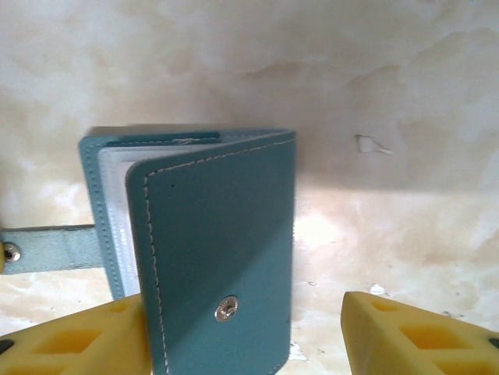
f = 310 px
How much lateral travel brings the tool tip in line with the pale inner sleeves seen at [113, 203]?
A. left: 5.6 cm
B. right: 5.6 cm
A. left: 5.6 cm
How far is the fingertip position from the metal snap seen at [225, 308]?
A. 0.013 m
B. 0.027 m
A. 0.013 m
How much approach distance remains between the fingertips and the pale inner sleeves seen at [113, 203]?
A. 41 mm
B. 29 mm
A. 41 mm
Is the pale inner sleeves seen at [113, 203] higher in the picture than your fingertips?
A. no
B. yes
B. yes
